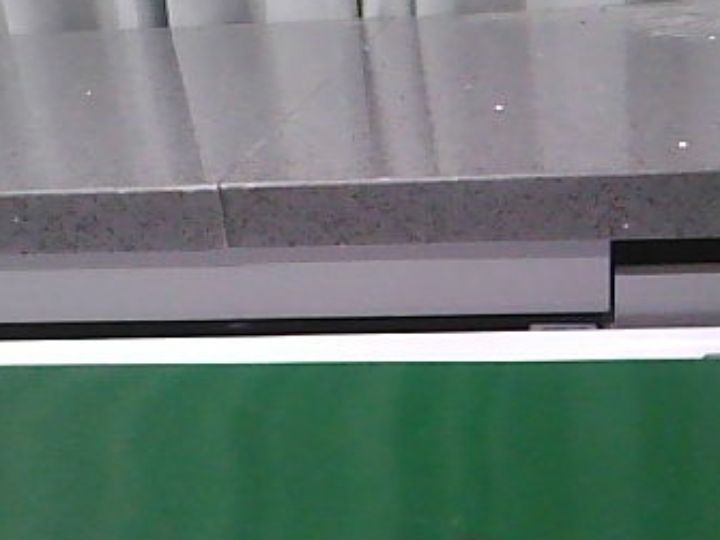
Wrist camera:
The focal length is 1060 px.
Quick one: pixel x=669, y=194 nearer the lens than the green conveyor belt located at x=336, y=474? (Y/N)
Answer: N
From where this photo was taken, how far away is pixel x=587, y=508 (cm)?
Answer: 32.9
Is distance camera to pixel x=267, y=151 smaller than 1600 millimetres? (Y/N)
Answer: Y
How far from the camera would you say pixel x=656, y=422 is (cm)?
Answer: 37.3
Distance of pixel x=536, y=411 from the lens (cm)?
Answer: 38.8
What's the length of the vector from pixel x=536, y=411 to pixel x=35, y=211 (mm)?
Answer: 365
